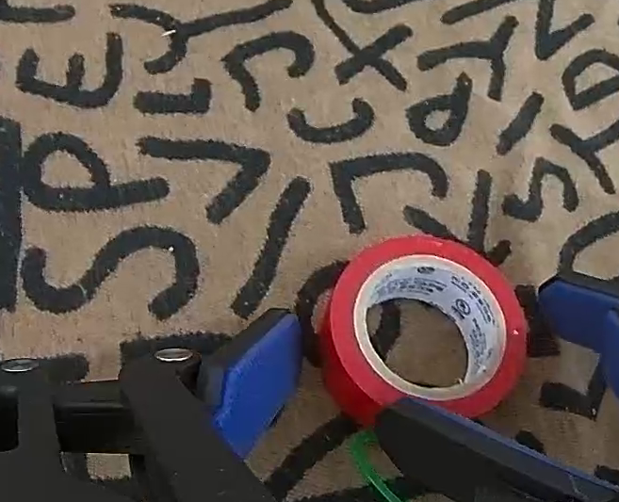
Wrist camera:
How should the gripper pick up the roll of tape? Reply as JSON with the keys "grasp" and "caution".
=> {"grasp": "Close the jaws on opposite sides of the roll's outer edge, or pinch its wall with one jaw in the hole", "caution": "Grip gently but firmly so the roll is not crushed and does not slip, and avoid catching the cloth underneath"}
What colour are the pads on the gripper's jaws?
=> Blue
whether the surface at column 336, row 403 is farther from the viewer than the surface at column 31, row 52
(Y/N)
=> N.
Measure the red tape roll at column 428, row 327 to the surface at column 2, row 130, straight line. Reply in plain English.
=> Somewhere around 12 cm.
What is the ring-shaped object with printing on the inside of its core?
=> A roll of tape
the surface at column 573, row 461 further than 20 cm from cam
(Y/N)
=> N.
